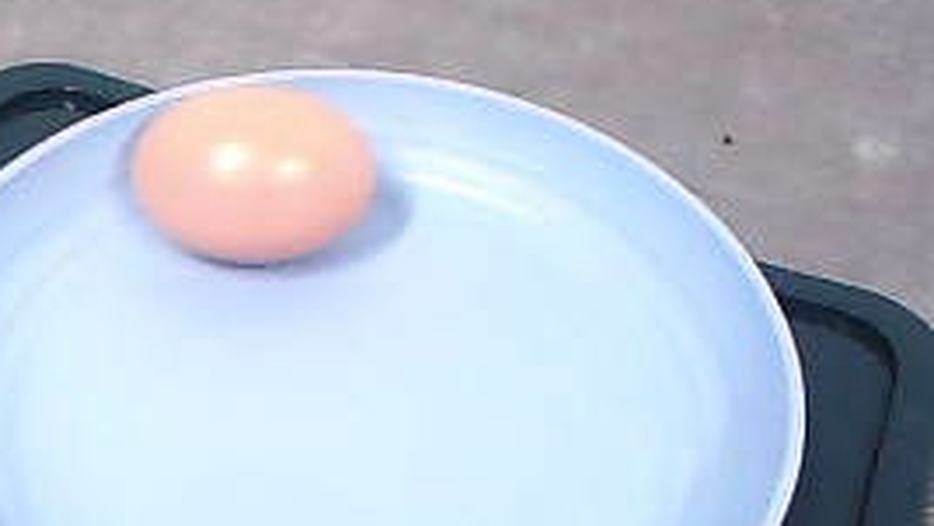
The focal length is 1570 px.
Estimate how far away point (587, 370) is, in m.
0.37
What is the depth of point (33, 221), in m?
0.38
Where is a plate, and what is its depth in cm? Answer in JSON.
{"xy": [475, 451], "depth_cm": 35.4}
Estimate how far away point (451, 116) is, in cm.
40.7
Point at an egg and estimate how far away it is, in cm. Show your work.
Position in the image: (259, 172)
Opposite edges: (134, 174), (374, 174)
Size in the image = 374 - 134 = 240 px
True size ≈ 5.7 cm
Depth = focal length × true size / size in the image = 1570 × 5.7 / 240 = 37.3 cm
